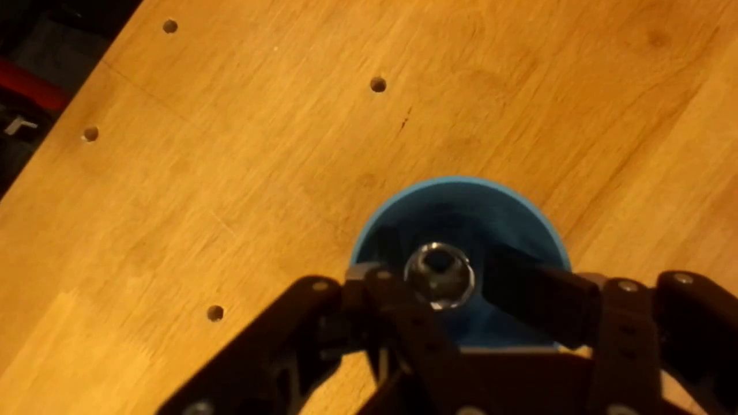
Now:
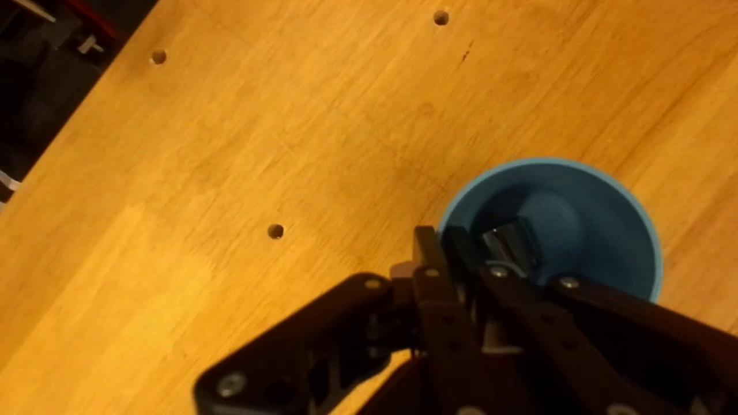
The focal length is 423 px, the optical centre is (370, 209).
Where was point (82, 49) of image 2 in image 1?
[8, 131]
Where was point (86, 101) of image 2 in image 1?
[18, 181]
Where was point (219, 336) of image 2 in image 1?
out of view
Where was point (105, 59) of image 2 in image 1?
[37, 138]
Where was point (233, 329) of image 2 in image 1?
out of view
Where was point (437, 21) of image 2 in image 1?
[374, 87]
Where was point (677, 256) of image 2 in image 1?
hidden
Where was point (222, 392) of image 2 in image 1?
on the gripper
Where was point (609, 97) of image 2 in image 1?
[554, 161]
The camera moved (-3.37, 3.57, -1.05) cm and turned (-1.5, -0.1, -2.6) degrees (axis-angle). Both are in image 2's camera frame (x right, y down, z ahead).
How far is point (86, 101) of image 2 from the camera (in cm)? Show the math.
Match in image 1: (18, 181)
Lens distortion: small
Without the rotation = (18, 181) rotated by (1.5, 0.1, 2.6) degrees = (20, 154)
Shift in x = 20 - 86 = -66 px
Pixels from centre = 20 - 370 = -350 px
Depth = (focal length × move right - pixels from centre × move ahead) / shift = (423 × (-3.37) - (-350) × (-1.05)) / (-66) = (-1425.51 - 367.5) / (-66) = -1793.01 / (-66) = 27.2 cm
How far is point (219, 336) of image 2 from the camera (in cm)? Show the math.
Match in image 1: out of view, so can't triangulate
Depth ≈ 25.3 cm
